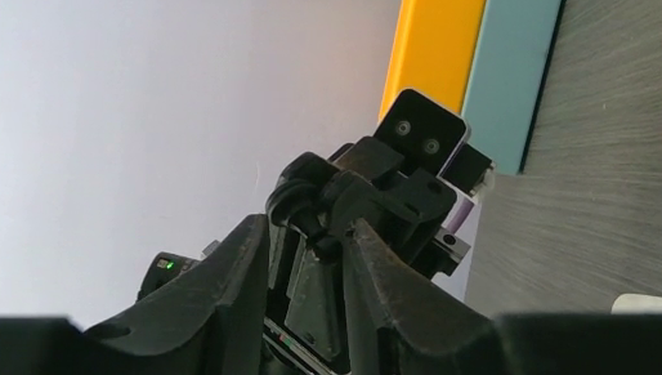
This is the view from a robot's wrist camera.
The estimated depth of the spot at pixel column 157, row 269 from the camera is 295 millimetres.
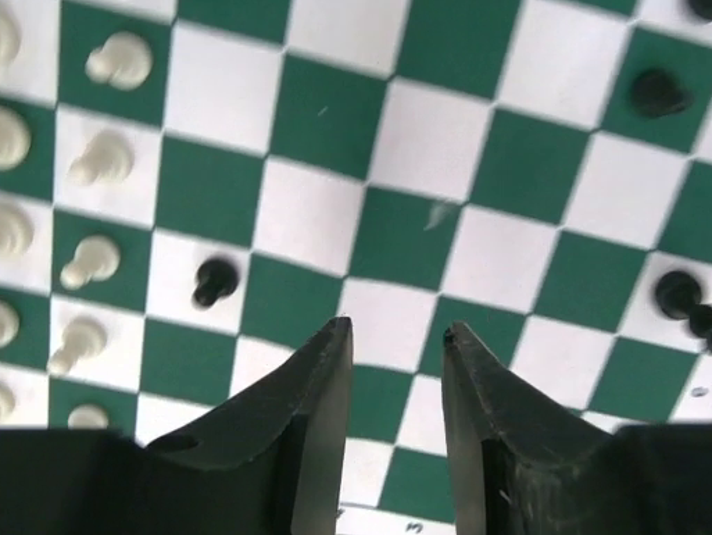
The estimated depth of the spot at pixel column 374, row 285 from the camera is 232 millimetres.
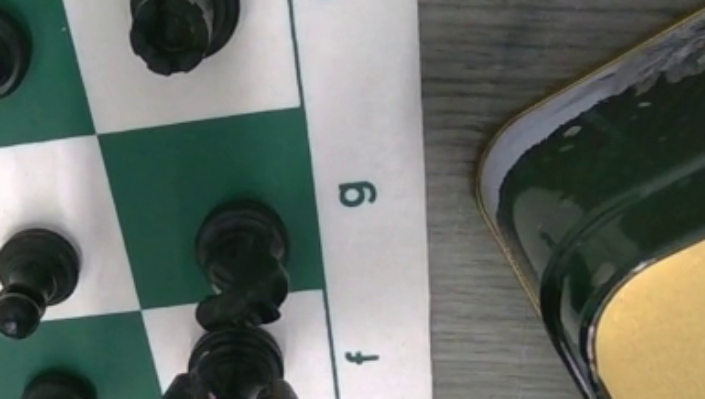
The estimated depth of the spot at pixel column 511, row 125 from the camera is 144 millimetres.
